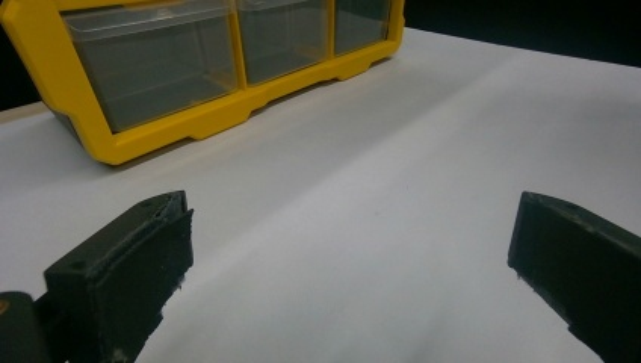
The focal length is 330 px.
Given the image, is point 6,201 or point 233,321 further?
point 6,201

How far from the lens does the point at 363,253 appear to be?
0.189m

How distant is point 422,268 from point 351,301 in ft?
0.149

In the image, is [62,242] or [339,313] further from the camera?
[62,242]

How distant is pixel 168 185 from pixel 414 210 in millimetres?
174

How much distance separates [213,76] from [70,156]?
0.132 meters

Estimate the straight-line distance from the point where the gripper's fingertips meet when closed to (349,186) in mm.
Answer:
123

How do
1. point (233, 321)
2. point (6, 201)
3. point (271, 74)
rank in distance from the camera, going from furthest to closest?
point (271, 74)
point (6, 201)
point (233, 321)

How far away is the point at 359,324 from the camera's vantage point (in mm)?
155

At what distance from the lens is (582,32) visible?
1.566ft

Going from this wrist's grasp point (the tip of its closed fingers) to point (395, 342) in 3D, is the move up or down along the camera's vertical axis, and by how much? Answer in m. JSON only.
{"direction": "down", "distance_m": 0.066}

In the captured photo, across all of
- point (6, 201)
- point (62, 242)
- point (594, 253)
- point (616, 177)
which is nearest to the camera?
point (594, 253)

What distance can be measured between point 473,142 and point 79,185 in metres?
0.312

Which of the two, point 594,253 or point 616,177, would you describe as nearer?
point 594,253

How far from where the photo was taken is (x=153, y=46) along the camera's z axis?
0.231 m

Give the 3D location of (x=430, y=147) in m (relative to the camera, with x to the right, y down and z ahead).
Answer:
(0.093, -0.029, 0.277)

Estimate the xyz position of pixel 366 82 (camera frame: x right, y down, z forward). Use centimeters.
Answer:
(5.5, -11.8, 38.9)

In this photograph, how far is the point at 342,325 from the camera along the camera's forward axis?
155 millimetres

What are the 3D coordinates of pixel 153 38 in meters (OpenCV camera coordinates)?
(-0.117, -0.100, 0.228)

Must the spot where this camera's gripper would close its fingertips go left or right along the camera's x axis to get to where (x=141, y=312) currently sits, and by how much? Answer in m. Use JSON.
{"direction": "left", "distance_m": 0.048}

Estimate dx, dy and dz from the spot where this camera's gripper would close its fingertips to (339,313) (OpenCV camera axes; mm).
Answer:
(0, 57, 46)

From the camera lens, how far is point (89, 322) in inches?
2.32

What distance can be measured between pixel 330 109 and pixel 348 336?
0.759ft

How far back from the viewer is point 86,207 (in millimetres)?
216

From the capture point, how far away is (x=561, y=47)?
19.45 inches

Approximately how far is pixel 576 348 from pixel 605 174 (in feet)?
0.547

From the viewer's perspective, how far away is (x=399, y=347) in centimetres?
14.7
